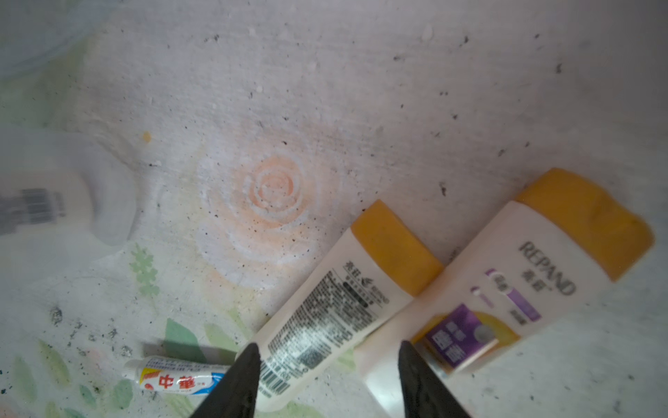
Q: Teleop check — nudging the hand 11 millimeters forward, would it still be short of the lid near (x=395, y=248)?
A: Yes
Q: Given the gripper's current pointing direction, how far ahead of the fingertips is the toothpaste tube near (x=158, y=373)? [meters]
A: The toothpaste tube near (x=158, y=373): 0.031 meters.
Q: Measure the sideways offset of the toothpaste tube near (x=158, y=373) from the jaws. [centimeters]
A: Close to 11.2 centimeters to the left.
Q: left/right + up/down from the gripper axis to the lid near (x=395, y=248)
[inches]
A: The gripper should go 1.1 inches to the right and 1.3 inches up.
